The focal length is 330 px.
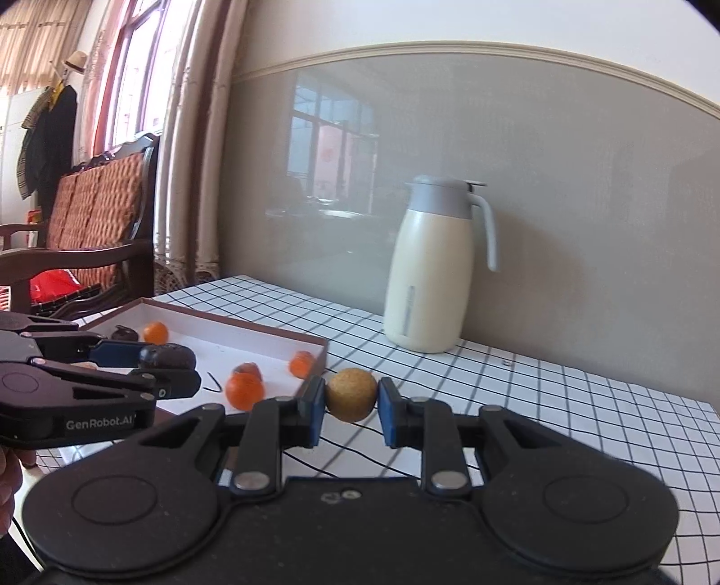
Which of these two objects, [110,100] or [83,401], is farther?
[110,100]

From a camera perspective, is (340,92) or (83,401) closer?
(83,401)

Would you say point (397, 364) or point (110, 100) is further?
point (110, 100)

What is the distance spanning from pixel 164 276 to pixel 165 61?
119.6 centimetres

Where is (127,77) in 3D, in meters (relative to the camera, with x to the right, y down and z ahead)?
(-1.416, -1.435, 1.367)

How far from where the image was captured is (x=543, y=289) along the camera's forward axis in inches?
20.46

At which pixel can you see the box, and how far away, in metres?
[252, 326], 0.450 metres

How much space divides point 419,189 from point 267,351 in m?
0.324

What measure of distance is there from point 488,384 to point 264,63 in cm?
91.0

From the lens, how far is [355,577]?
0.117 ft

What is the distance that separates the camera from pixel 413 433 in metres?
0.094

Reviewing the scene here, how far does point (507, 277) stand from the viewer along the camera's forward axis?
54.8 centimetres

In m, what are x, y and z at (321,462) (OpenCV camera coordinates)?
(-0.029, 0.145, 0.285)

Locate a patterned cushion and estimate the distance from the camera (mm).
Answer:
[96,211], 995 mm

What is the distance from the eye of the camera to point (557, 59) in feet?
1.292

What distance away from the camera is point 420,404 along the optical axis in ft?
0.321

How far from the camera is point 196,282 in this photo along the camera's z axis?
32.69 inches

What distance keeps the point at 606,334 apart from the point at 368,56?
72.2 cm

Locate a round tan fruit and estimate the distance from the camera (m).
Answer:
(351,394), 0.130 m

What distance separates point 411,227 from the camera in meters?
0.492
